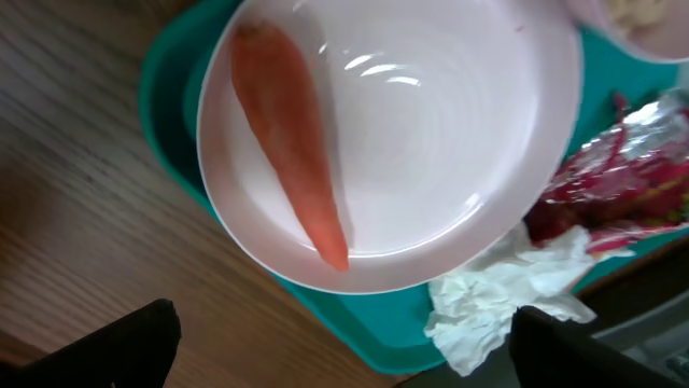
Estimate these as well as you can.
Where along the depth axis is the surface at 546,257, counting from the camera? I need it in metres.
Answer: Close to 0.203 metres.
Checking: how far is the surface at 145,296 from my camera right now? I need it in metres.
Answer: Its depth is about 0.208 metres.
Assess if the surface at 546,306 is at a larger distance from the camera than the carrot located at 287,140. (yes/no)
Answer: Yes.
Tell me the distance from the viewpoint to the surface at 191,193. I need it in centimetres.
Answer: The depth is 16.5 centimetres.
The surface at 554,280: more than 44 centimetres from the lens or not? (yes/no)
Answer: No.
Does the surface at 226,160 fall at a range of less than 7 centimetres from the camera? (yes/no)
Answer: No.
